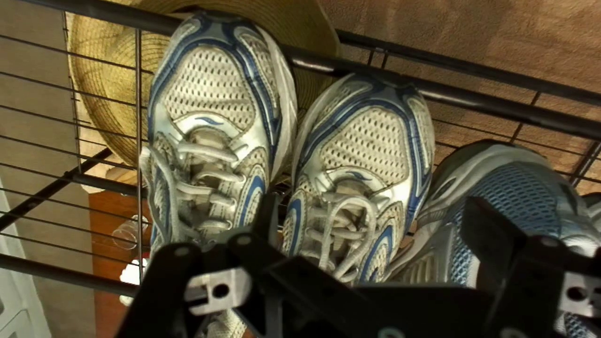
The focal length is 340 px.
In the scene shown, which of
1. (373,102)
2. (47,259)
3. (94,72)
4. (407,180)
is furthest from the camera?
(47,259)

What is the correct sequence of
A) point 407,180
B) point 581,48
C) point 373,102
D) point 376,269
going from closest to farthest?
point 373,102 < point 407,180 < point 376,269 < point 581,48

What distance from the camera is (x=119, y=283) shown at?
0.381 metres

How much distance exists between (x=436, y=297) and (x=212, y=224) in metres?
0.164

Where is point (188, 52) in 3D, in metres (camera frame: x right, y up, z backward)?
(-0.067, 0.069, -0.201)

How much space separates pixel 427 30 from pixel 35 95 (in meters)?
1.607

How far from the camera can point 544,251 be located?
0.109 metres

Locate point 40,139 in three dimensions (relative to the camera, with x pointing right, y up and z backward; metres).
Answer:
(-1.181, 0.138, -1.548)

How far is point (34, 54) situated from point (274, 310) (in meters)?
1.699

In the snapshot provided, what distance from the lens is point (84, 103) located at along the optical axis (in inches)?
15.28

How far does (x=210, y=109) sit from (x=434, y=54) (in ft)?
0.974

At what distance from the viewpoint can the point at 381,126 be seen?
0.207 m

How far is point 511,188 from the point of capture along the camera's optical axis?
0.216 metres

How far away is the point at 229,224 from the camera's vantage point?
23.0cm

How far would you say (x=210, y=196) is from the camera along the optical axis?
0.227 metres

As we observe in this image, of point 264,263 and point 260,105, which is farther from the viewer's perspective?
point 260,105

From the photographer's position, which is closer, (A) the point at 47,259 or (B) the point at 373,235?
(B) the point at 373,235

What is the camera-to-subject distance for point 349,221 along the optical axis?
23.1 cm

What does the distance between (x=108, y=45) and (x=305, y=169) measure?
277 millimetres

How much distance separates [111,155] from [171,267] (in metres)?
0.579

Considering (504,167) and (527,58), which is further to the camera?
(527,58)

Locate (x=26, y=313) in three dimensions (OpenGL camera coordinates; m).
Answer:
(-1.649, -0.858, -2.059)

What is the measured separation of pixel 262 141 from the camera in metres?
0.223
